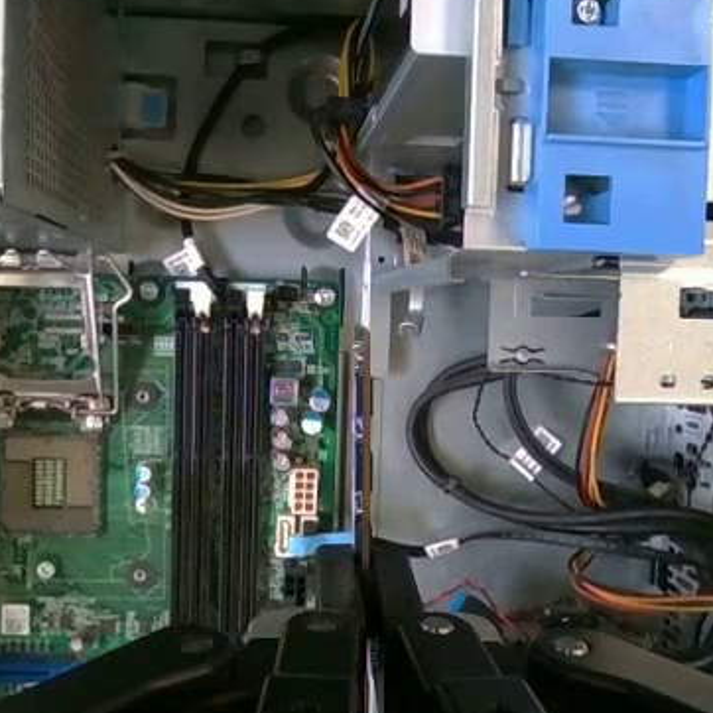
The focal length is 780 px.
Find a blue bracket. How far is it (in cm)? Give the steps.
Location: (611, 14)
Edges: (517, 61), (710, 68)
Size in the image = √((710 − 517)² + (68 − 61)²) = 193 px
Real size ≈ 4.3 cm
Distance = focal length × real size ÷ size in the image = 780 × 4.3 ÷ 193 = 17.4 cm
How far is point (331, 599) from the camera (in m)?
0.14
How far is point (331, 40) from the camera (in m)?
0.33
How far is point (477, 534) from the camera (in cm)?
33.3
